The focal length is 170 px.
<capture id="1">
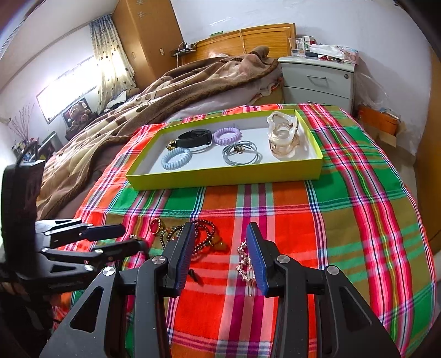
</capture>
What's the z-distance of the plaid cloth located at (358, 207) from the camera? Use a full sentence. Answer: The plaid cloth located at (358, 207) has a depth from the camera of 14.4 centimeters.
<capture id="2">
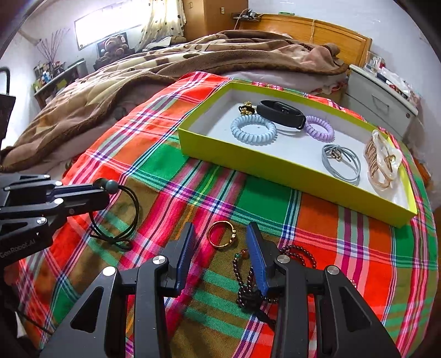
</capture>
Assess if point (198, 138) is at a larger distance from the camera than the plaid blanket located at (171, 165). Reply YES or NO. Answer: NO
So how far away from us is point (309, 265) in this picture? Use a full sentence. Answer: The range from the camera to point (309, 265) is 10.4 centimeters.
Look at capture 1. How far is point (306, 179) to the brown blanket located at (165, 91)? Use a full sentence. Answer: The straight-line distance between point (306, 179) and the brown blanket located at (165, 91) is 107.7 centimeters.
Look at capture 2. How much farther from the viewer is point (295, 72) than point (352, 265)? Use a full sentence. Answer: Relative to the camera, point (295, 72) is deeper than point (352, 265) by 35.9 centimeters.
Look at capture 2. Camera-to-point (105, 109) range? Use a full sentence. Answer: Point (105, 109) lies at roughly 34.9 centimeters from the camera.
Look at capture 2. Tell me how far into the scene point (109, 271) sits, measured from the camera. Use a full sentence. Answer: Point (109, 271) appears at a camera distance of 6.2 centimeters.
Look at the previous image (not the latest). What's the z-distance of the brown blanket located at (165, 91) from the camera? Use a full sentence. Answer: The z-distance from the camera to the brown blanket located at (165, 91) is 95.1 centimeters.
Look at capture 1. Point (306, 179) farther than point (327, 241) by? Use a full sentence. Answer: The difference in camera distance, point (306, 179) minus point (327, 241), is 5.6 centimeters.
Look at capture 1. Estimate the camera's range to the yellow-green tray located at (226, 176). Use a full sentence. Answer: Seen from the camera, the yellow-green tray located at (226, 176) lies at a depth of 20.3 centimeters.
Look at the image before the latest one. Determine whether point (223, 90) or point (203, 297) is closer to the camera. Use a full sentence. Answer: Of point (223, 90) and point (203, 297), nearest the camera position is point (203, 297).
